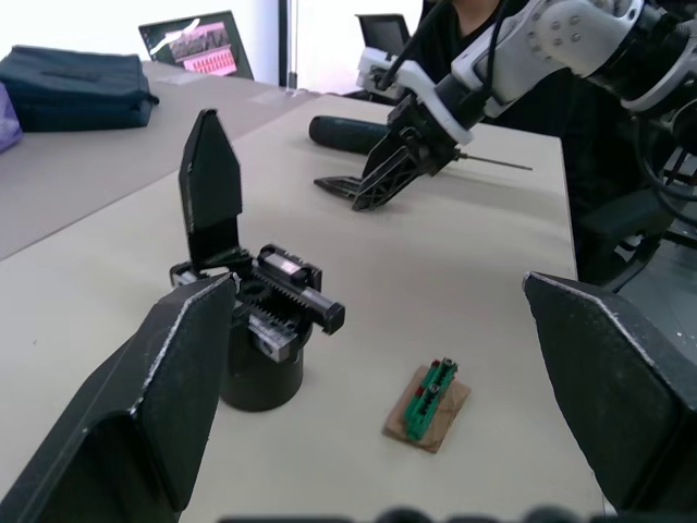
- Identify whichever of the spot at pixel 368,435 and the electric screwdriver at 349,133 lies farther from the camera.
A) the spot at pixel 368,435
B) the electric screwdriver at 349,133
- B
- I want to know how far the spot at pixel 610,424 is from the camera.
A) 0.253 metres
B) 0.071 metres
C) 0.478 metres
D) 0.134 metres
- B
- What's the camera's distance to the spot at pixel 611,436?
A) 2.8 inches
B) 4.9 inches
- A
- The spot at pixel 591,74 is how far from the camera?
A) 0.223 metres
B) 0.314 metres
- B
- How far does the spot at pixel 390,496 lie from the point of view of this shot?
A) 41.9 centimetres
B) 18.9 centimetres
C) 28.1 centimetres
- B
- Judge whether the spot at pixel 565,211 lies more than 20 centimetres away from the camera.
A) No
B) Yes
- B
